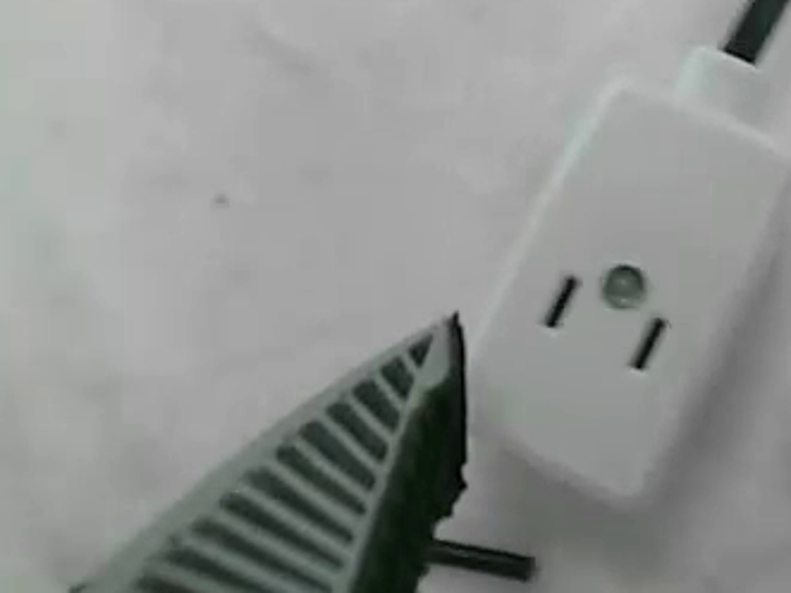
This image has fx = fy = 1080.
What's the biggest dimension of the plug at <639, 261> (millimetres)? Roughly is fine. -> 57
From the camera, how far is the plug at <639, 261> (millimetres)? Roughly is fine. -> 134
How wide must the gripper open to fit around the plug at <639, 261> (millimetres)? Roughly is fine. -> 29
